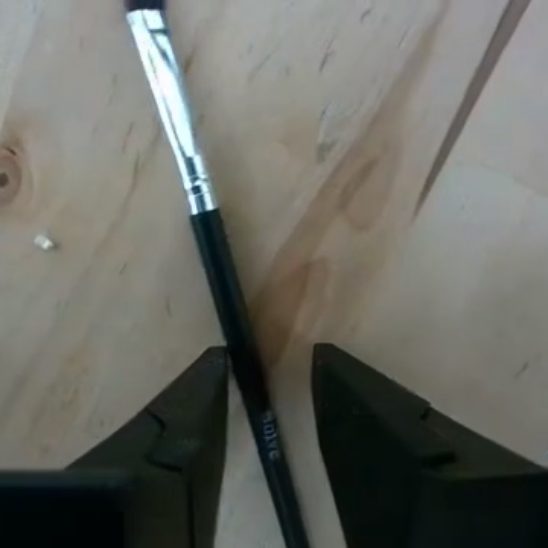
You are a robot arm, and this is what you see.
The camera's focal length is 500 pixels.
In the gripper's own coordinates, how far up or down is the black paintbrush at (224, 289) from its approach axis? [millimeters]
18 mm up
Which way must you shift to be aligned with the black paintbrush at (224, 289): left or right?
left
